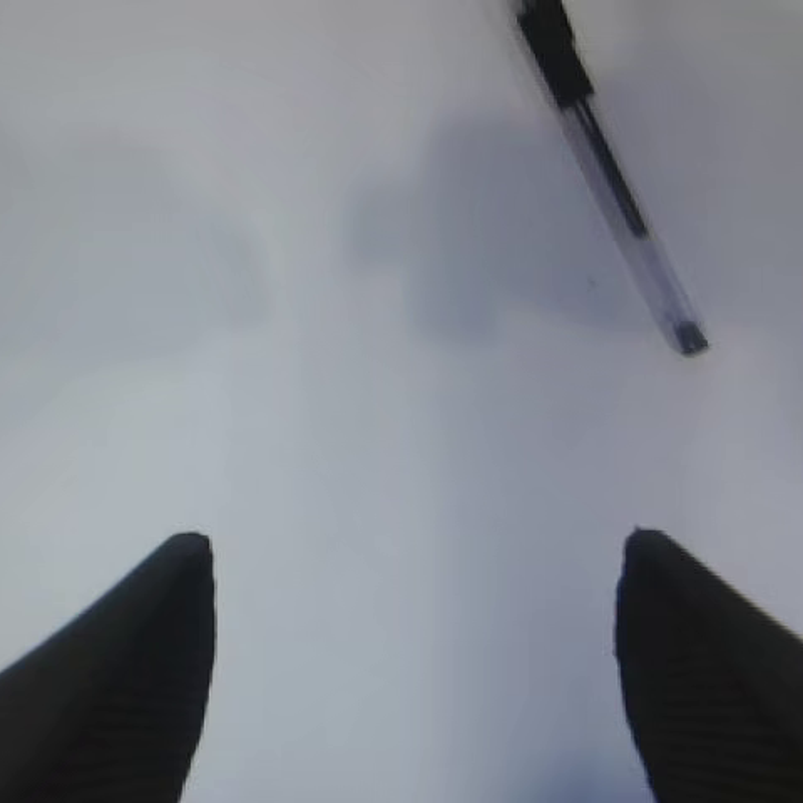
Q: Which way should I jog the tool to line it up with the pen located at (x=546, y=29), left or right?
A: right
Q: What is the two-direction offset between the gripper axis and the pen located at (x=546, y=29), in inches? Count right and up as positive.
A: [1.5, 3.1]
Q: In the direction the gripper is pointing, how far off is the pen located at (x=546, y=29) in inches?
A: 5.9
